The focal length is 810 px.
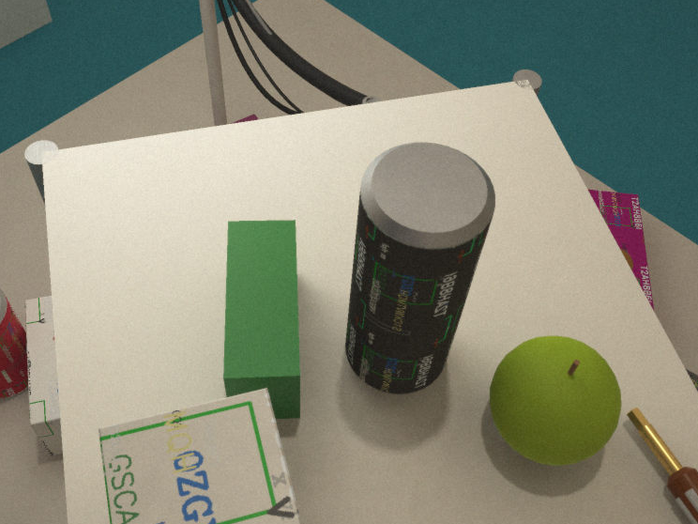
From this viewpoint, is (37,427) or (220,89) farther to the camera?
(220,89)

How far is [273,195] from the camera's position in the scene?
477mm

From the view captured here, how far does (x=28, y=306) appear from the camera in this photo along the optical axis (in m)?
0.786

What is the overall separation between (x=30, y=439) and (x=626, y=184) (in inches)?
73.51

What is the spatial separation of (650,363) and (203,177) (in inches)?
10.75

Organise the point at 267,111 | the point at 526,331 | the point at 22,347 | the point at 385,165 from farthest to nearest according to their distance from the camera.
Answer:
the point at 267,111
the point at 22,347
the point at 526,331
the point at 385,165

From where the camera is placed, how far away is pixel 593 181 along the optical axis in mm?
1014

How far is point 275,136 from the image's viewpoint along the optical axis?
503 millimetres

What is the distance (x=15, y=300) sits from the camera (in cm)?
87.5

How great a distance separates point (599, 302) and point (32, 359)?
0.536 m

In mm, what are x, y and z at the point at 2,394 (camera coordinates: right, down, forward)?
(-342, 131, 801)

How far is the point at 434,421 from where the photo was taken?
0.401 metres

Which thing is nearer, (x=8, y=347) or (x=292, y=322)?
(x=292, y=322)

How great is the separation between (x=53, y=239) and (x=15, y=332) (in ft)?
1.149

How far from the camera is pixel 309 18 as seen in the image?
1163 millimetres

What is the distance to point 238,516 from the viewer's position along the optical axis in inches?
11.47

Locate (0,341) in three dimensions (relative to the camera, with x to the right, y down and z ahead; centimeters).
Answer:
(-31.7, 7.2, 73.9)
